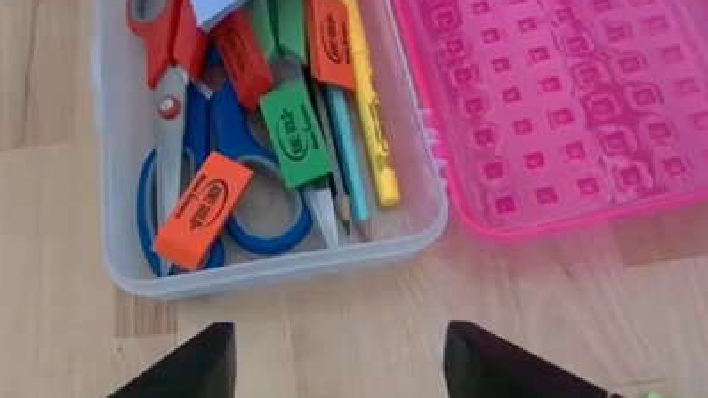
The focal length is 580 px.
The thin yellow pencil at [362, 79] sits 269 mm from the camera.
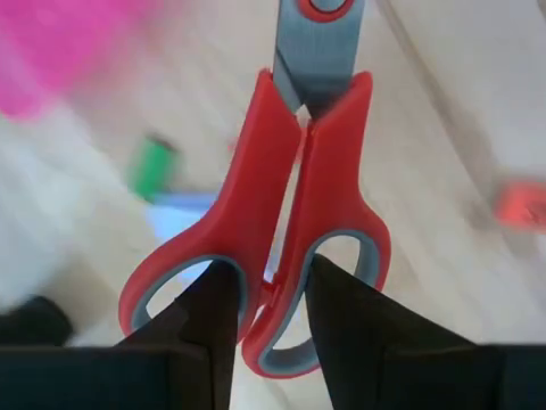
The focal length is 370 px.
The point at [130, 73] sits 215 mm from the camera.
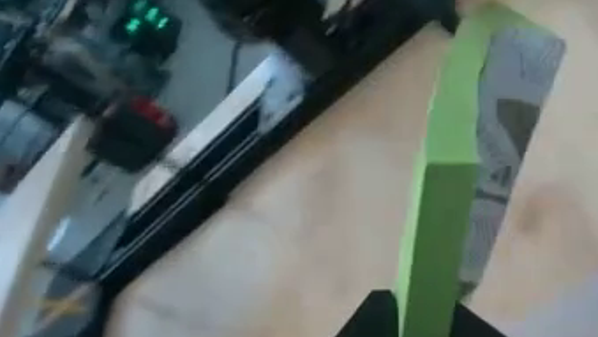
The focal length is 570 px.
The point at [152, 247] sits 601 mm from the camera.
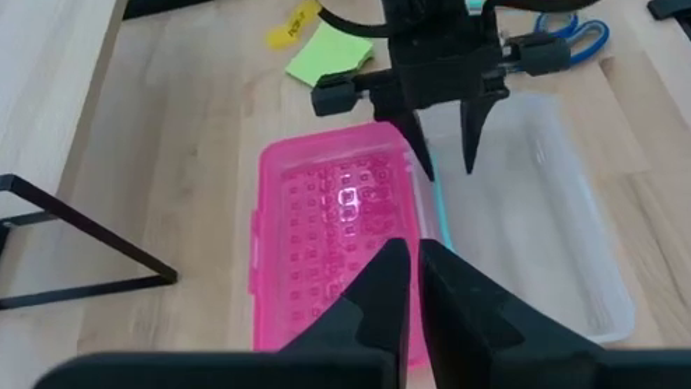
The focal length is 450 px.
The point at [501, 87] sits 306 mm from the camera.
